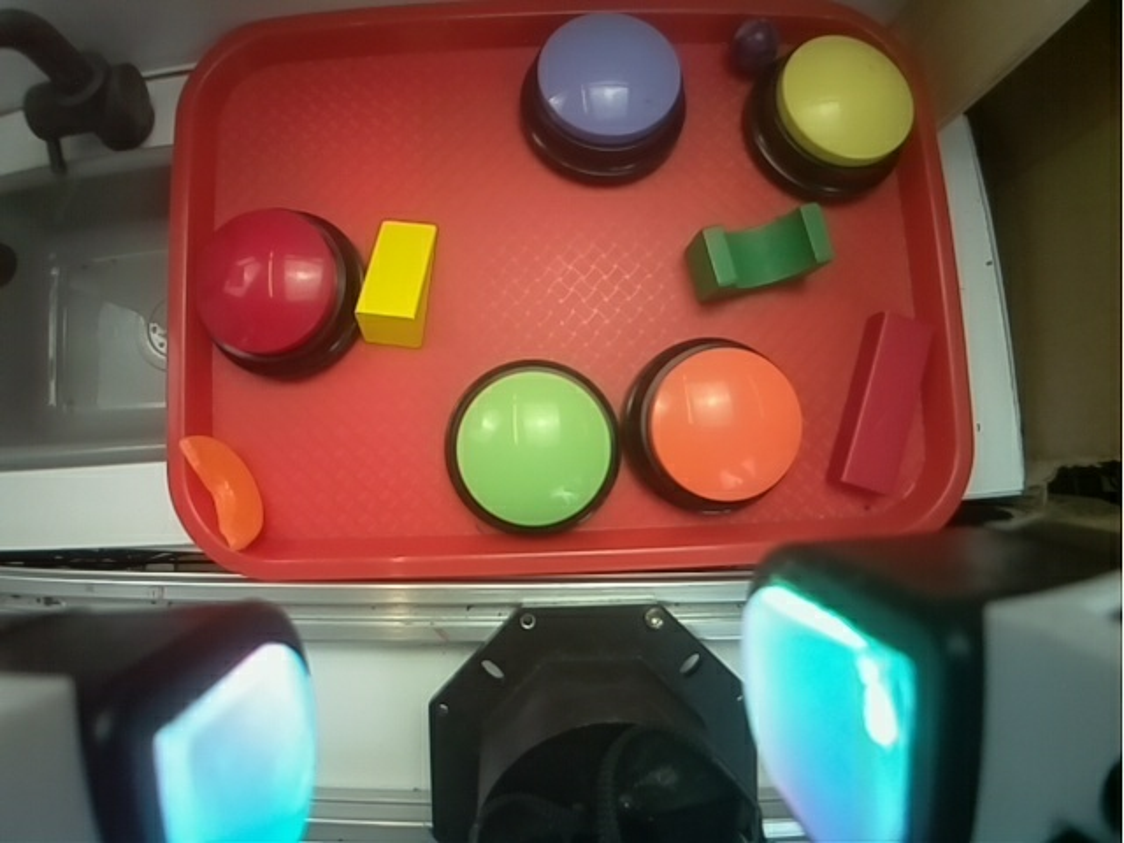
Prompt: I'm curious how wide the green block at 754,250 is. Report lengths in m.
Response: approx. 0.029 m

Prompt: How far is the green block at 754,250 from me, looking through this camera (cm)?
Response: approx. 29.1 cm

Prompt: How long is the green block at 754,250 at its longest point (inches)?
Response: approx. 2.7 in

